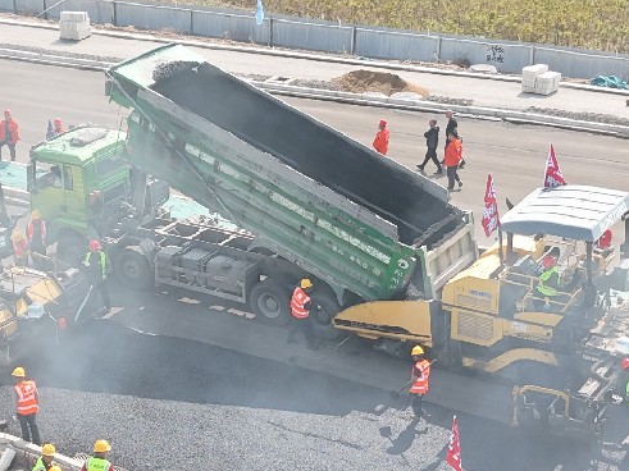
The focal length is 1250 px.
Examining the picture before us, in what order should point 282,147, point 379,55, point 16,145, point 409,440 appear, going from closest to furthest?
point 409,440
point 282,147
point 16,145
point 379,55

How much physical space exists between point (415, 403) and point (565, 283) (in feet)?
9.93

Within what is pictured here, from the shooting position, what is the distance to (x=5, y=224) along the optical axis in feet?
80.2

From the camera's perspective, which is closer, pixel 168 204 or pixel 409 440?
pixel 409 440

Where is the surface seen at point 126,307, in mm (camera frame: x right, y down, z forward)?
(-3476, 1337, 23048)

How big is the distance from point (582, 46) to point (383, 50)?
6.86 m

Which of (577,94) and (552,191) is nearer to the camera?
(552,191)

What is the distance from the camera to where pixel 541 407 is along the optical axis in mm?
18588

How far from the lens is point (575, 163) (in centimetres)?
3049

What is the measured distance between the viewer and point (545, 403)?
18558mm

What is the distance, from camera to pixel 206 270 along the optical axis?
73.7 ft

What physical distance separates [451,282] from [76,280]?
683cm

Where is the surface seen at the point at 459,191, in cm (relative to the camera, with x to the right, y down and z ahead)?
(335, -102, 2890)

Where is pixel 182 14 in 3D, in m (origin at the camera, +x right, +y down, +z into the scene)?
(-4.48, -7.50, 42.61)

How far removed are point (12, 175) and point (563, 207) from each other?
1518cm

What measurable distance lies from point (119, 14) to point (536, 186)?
19.8 meters

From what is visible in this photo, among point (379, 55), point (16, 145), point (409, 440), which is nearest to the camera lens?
point (409, 440)

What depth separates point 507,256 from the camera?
20.3 meters

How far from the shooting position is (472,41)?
38623mm

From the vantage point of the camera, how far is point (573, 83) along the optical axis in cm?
3641

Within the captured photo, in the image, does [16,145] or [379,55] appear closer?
[16,145]

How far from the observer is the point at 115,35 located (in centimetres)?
4182

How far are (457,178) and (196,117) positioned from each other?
9.46 m
